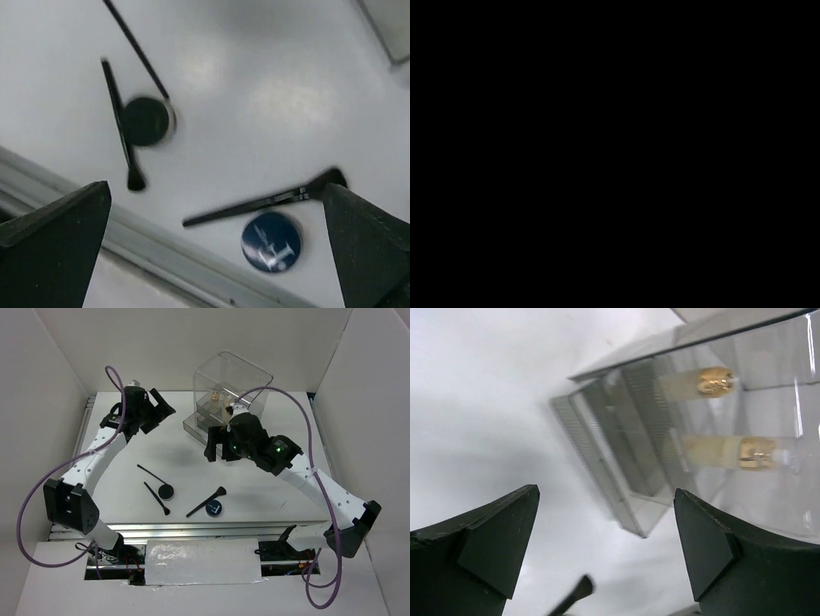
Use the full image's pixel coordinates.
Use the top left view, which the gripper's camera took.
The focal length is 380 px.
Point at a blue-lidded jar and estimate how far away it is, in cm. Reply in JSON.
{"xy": [271, 241], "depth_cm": 39.2}
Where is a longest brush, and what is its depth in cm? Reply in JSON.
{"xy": [264, 200], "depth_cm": 41.2}
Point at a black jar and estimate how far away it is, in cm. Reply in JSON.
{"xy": [149, 120], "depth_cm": 43.7}
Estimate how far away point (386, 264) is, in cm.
9.1
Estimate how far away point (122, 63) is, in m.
0.479
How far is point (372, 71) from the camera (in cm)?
38.1
